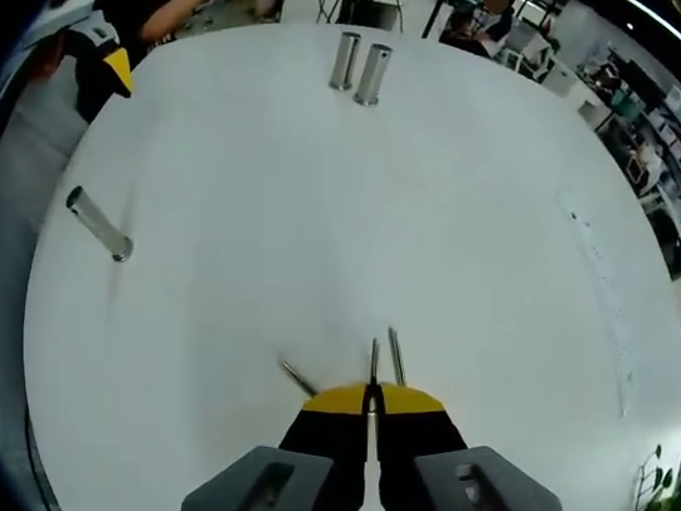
- From this vantage point, how far off is the surface at column 544, row 225? I need it in cm. Answer in a sentence.
- The distance from the camera to the surface at column 544, row 225 is 20.7 centimetres.
- does the surface at column 439, row 86 sit closer to the lens than the surface at column 168, row 281 does
Reply YES or NO.
- NO
- What depth would a depth sensor at the camera report for the surface at column 476, row 120? I need it in cm. Answer in a sentence.
- The camera is separated from the surface at column 476, row 120 by 26.8 centimetres.
- If I'm looking through this camera, how far away is the surface at column 385, row 373? I need it in cm. Answer in a sentence.
- From the lens, the surface at column 385, row 373 is about 13.2 centimetres away.
- When you look at this picture and think about how far things are from the camera, which would you say is nearer, the surface at column 252, row 169 or the surface at column 156, row 370? Answer in a sentence.
- Measured from the camera, the closer of the surface at column 252, row 169 and the surface at column 156, row 370 is the surface at column 156, row 370.
- Please determine how far apart the surface at column 544, row 225 and the surface at column 476, row 120 are. I need it in cm. Answer in a sentence.
- The distance of the surface at column 544, row 225 from the surface at column 476, row 120 is about 15.5 centimetres.
- Measure the straight-line distance from the surface at column 439, row 86 to the surface at column 168, row 281. I need it in cm. Answer in a sentence.
- The straight-line distance between the surface at column 439, row 86 and the surface at column 168, row 281 is 37.7 centimetres.
